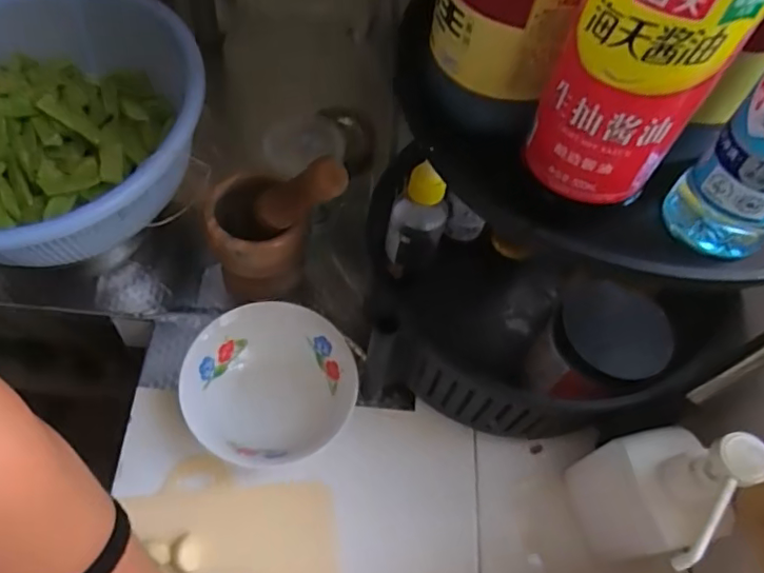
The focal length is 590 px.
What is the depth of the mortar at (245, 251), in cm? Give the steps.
Endpoints: (255, 175), (255, 300)
Actual size ≈ 12.2 cm
Apparent size = 300 - 175 = 125 px
Distance = focal length × actual size / apparent size = 590 × 12.2 / 125 = 57.6 cm
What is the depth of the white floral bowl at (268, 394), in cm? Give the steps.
Endpoints: (178, 383), (359, 383)
Actual size ≈ 16.8 cm
Apparent size = 359 - 178 = 181 px
Distance = focal length × actual size / apparent size = 590 × 16.8 / 181 = 54.8 cm
